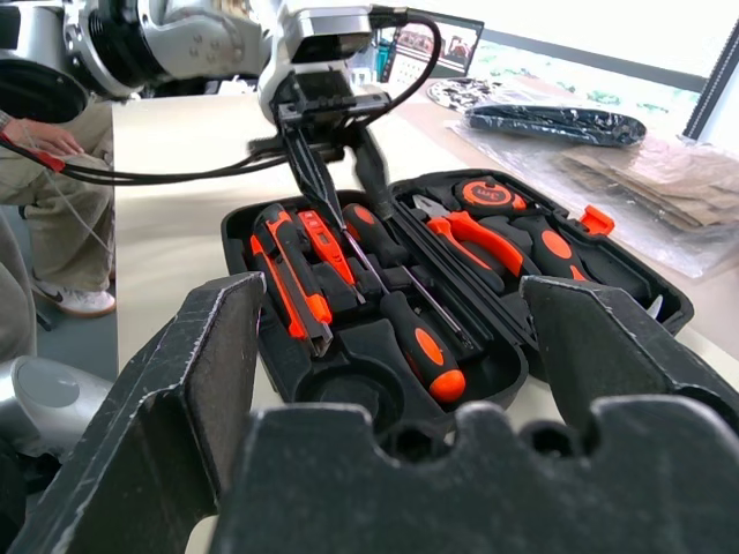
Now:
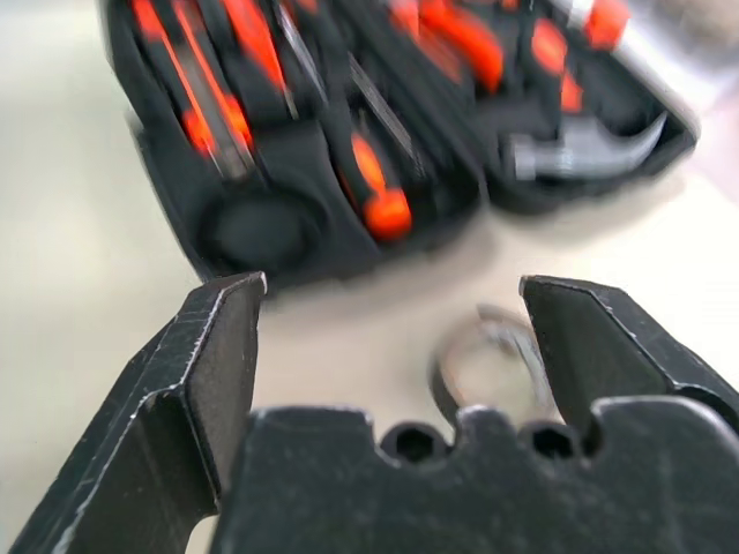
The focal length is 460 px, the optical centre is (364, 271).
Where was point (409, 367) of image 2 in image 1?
hidden
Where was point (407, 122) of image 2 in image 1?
[452, 309]
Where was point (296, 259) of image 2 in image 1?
[378, 422]
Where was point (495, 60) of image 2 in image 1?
[516, 255]
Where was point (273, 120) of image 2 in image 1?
[348, 311]
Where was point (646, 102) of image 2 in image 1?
[644, 280]
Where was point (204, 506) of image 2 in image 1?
on the gripper
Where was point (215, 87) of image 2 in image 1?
[304, 288]
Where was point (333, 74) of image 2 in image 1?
[391, 274]
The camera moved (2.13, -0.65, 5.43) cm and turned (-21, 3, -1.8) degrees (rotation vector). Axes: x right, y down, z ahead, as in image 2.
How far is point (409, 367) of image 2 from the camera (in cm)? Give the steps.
Same point in image 1: hidden, so can't triangulate
Depth by eye ~ 18.8 cm
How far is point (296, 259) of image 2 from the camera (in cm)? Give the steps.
Same point in image 1: (378, 422)
Lens distortion: small
Without the rotation = (378, 422) rotated by (21, -3, 1.8) degrees = (352, 248)
Disparity in x = 352 - 296 = 56 px
Pixels from centre = 352 - 364 = -12 px
Depth = (focal length * move right - pixels from centre * move ahead) / disparity = (460 * 2.13 - (-12) * 5.43) / 56 = (979.8 - (-65.16)) / 56 = 1044.96 / 56 = 18.7 cm
